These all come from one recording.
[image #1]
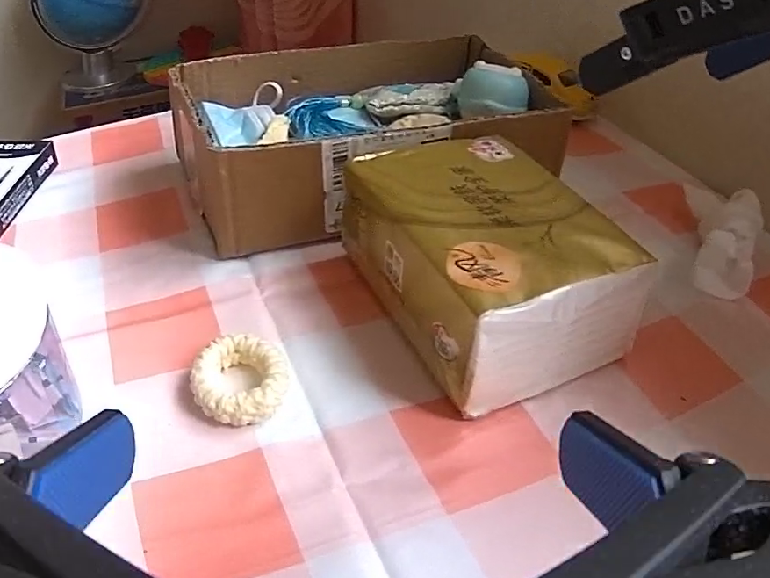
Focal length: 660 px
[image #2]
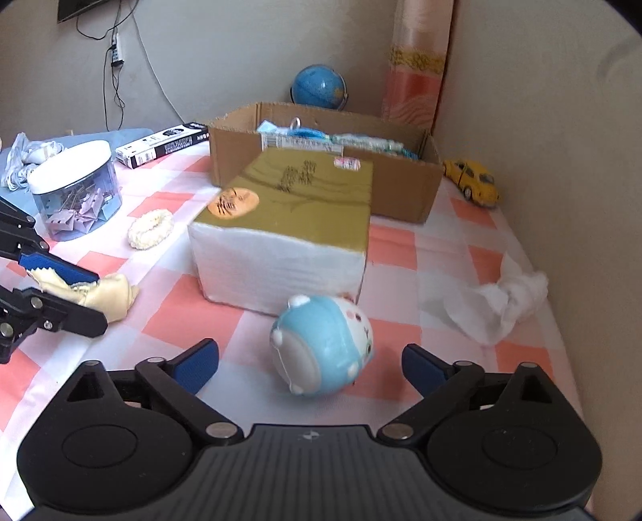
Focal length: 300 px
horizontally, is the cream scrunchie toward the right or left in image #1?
Left
